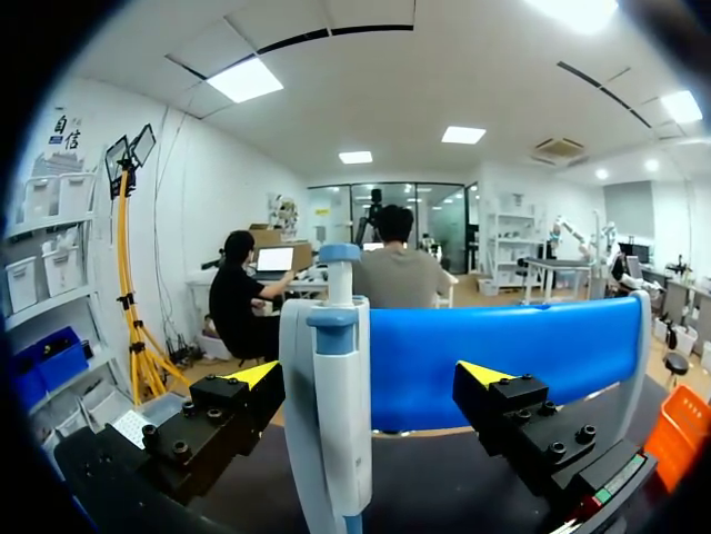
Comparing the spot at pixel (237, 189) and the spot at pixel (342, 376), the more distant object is the spot at pixel (237, 189).
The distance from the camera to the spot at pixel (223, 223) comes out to 8.6 feet.
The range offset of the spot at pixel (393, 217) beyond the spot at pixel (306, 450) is 3.5 feet.
